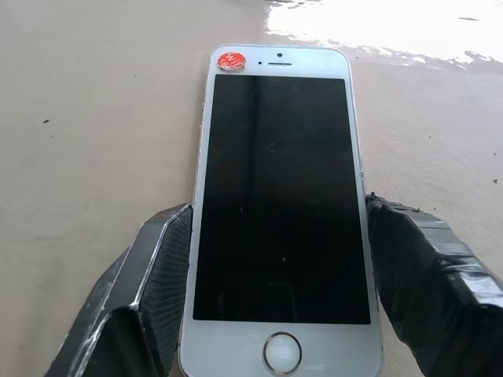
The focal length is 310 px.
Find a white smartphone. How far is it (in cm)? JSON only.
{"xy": [280, 212], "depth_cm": 10.2}
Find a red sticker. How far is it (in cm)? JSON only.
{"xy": [230, 60], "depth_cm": 12.8}
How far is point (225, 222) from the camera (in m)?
0.100
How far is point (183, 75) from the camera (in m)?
0.142
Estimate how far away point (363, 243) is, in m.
0.097
